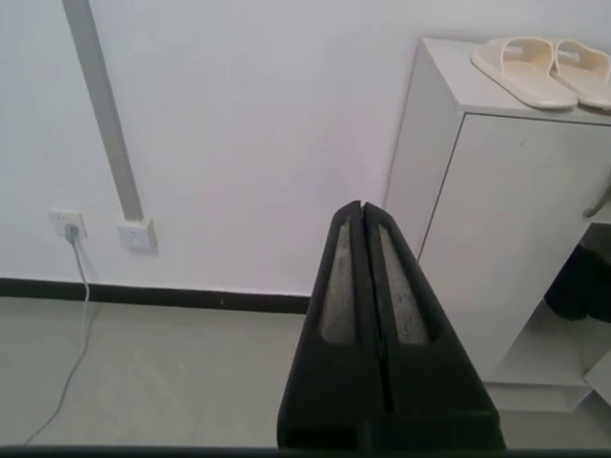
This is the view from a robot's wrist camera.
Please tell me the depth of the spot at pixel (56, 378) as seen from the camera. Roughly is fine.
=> 1.17 meters.
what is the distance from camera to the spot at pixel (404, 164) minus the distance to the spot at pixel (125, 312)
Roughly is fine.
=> -0.45 meters.
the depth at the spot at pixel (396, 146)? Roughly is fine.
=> 0.95 meters.
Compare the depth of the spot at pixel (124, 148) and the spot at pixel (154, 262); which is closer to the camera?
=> The spot at pixel (124, 148).
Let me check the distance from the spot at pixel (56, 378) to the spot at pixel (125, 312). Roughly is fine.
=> 0.25 meters.
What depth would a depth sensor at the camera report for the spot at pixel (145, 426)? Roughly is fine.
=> 1.08 meters.
